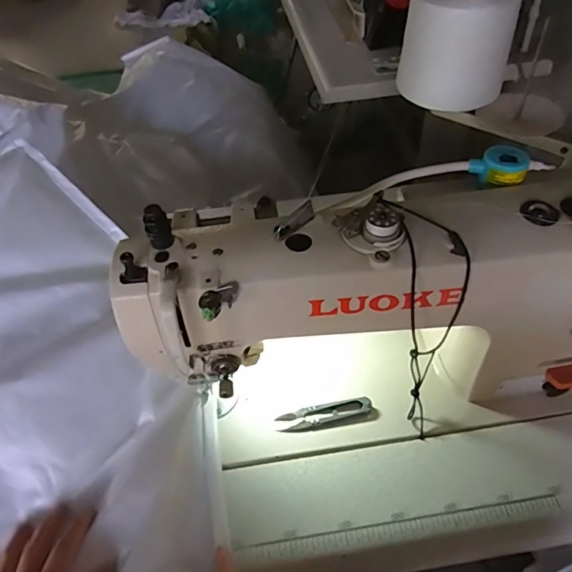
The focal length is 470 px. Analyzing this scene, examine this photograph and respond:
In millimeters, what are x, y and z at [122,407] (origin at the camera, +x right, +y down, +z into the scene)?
(-172, 128, 499)

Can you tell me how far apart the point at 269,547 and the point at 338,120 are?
203.8 centimetres

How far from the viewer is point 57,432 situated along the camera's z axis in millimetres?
486

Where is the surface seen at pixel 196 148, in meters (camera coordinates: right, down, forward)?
(-0.270, -0.415, 1.409)

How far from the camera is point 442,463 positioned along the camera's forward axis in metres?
0.475

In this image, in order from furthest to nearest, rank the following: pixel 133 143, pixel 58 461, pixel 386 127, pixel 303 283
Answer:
pixel 386 127, pixel 133 143, pixel 58 461, pixel 303 283

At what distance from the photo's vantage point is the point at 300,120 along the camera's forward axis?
8.168 feet

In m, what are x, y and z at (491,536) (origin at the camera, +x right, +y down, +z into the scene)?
(0.193, 0.235, 0.442)

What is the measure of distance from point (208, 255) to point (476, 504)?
344mm

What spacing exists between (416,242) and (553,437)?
282 mm

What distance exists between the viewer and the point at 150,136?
4.628 ft

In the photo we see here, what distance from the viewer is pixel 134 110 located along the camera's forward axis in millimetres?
1556

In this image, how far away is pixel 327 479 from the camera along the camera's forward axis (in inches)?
18.51

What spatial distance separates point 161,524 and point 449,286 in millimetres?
333

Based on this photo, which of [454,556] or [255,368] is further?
[255,368]

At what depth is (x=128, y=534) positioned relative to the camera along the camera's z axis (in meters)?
0.432

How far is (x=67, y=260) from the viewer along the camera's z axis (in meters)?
0.643

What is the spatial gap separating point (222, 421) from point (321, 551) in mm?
160

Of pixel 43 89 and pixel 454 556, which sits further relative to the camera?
pixel 43 89

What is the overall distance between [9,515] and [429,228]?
469 millimetres

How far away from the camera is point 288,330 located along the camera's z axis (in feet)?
1.269

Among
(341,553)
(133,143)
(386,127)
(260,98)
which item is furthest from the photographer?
(386,127)
